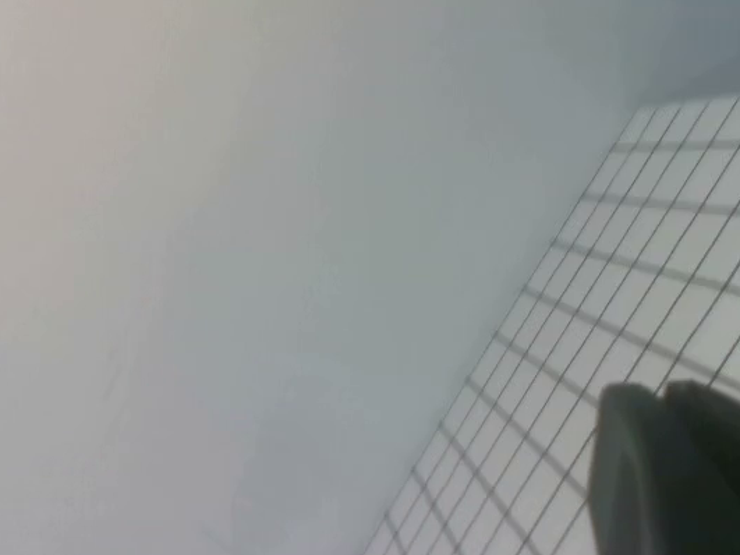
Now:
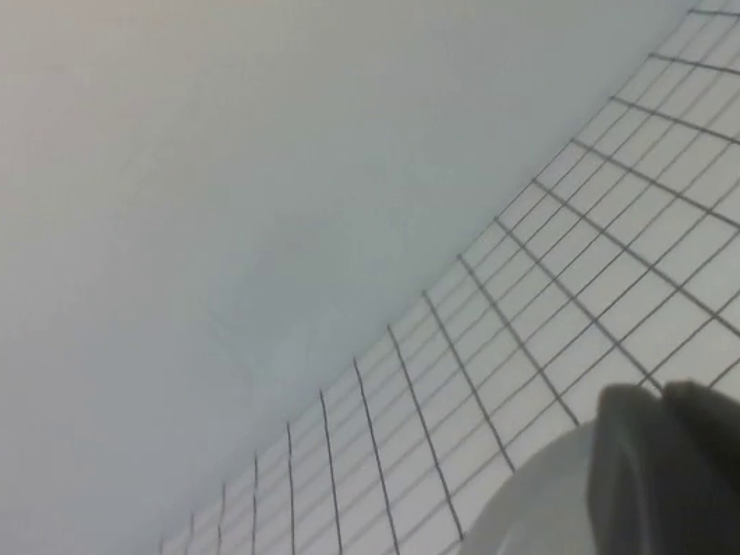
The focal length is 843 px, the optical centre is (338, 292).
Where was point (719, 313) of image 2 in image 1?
hidden
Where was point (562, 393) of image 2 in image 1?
[551, 546]
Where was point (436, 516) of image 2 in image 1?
out of view
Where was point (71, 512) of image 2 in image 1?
out of view
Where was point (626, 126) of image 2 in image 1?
[568, 269]
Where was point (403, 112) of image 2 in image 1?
[359, 293]
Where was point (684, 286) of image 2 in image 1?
hidden
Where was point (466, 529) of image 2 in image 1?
out of view
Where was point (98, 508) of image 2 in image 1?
out of view
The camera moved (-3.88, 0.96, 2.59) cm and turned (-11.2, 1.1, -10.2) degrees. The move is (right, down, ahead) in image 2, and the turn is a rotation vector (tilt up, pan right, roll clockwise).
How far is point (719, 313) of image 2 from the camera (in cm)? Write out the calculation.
Match in image 1: hidden, so can't triangulate
Estimated depth ≈ 47.4 cm
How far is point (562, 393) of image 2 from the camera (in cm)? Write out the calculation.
Match in image 1: (551, 546)
Lens distortion: small
Without the rotation = (551, 546) rotated by (11.2, -1.1, 10.2) degrees = (494, 405)
Parallax in x = 494 - 562 = -68 px
Pixels from centre = 494 - 338 = 156 px
Depth = (focal length · move right - pixels from centre · move ahead) / parallax = (843 · (-3.88) - 156 · 2.59) / (-68) = (-3270.84 - 404.04) / (-68) = -3674.88 / (-68) = 54.0 cm
